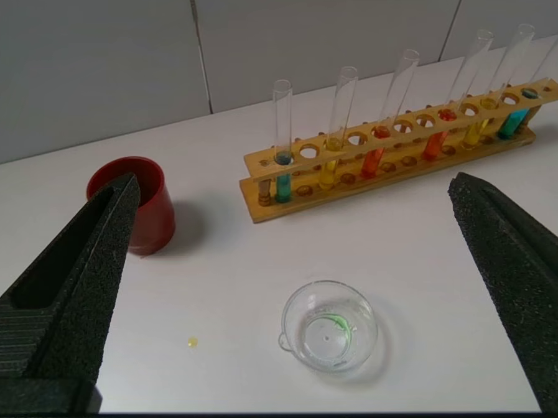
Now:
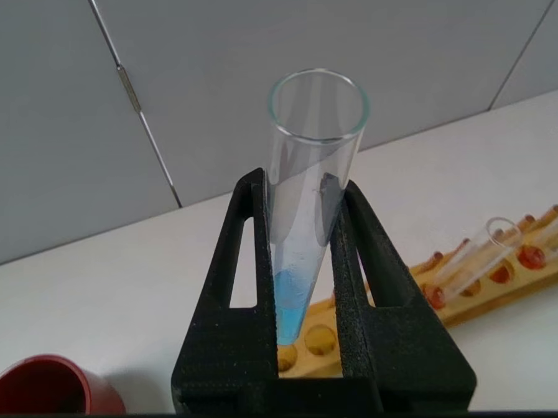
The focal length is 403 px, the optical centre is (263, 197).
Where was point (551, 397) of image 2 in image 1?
hidden
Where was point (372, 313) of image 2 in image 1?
on the gripper
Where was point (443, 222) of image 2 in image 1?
hidden
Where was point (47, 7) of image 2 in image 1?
out of view
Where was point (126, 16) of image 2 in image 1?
out of view
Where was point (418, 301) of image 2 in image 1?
on the gripper
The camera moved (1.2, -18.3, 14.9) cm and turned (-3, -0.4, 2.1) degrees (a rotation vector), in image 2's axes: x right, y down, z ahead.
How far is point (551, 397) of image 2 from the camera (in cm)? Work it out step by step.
Same point in image 1: hidden, so can't triangulate
Depth ≈ 33.6 cm
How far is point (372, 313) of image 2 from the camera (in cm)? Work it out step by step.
Same point in image 1: it moves with the camera, so can't triangulate
Depth ≈ 7.9 cm
